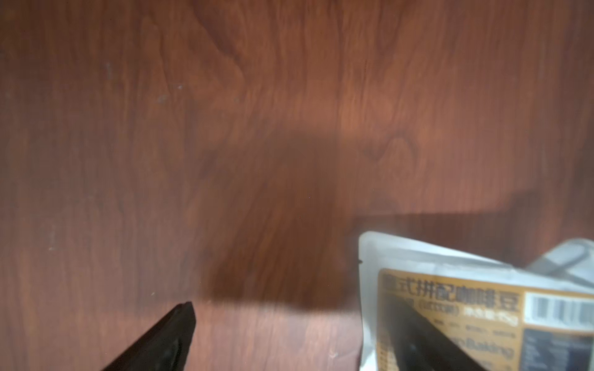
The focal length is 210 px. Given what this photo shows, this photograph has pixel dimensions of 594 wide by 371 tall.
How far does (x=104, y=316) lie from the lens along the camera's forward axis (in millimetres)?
112

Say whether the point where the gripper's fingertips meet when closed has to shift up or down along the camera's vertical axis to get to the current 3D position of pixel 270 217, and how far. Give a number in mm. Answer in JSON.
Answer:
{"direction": "up", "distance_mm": 38}

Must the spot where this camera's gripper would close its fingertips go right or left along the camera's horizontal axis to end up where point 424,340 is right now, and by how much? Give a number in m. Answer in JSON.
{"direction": "right", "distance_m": 0.045}

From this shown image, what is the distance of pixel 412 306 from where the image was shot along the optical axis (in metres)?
0.092

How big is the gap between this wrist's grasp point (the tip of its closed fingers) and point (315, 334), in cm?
2.9

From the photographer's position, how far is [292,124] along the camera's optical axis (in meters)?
0.099

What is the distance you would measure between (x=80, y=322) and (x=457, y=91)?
22.2cm

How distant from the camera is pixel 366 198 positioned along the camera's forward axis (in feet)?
0.336

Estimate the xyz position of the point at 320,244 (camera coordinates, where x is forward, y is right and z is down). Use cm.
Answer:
(10.5, 1.4, 2.6)

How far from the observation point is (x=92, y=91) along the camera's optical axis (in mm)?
99

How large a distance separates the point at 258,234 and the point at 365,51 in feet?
0.316

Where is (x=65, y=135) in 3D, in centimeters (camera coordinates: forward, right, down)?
(10.2, -11.1, -2.5)

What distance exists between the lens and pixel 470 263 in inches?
3.81

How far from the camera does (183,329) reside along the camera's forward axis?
7.8cm

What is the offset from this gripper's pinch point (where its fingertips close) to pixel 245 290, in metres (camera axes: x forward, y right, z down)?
(0.013, -0.025, -0.001)

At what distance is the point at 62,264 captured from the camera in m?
0.109

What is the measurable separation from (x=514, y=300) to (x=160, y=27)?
19.3 centimetres

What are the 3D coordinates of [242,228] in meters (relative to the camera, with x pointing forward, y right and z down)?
(0.105, -0.026, 0.018)

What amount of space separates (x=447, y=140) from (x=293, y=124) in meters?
0.074

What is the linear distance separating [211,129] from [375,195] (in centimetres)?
8.5

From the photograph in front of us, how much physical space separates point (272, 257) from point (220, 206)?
0.035 meters

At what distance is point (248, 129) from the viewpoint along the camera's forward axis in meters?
0.100
